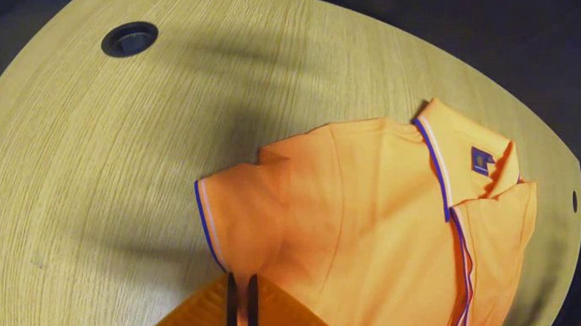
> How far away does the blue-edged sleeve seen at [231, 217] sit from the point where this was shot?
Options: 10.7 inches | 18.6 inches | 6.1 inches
6.1 inches
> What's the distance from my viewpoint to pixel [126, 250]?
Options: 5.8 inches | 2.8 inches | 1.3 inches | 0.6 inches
5.8 inches
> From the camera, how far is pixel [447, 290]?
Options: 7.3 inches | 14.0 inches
7.3 inches
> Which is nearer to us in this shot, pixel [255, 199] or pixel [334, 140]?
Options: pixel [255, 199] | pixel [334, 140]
pixel [255, 199]
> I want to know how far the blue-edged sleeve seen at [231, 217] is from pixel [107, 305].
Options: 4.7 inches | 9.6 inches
4.7 inches
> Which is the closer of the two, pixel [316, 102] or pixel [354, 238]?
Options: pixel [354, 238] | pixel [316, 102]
pixel [354, 238]
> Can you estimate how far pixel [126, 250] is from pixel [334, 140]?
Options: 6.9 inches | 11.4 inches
6.9 inches
